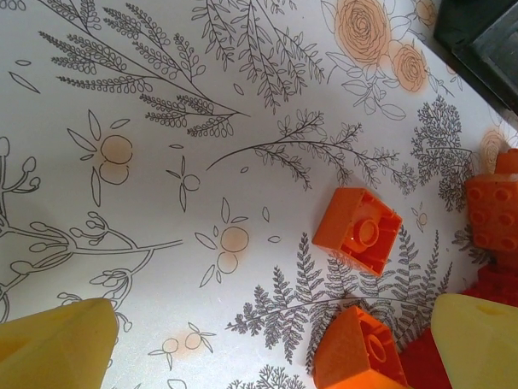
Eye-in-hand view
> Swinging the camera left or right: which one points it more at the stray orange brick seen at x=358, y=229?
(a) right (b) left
(a) right
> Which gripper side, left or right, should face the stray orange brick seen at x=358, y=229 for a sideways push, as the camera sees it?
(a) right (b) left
(a) right
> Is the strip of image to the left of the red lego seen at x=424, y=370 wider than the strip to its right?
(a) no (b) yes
(b) yes
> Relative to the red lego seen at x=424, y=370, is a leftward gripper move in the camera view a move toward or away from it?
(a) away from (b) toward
(a) away from
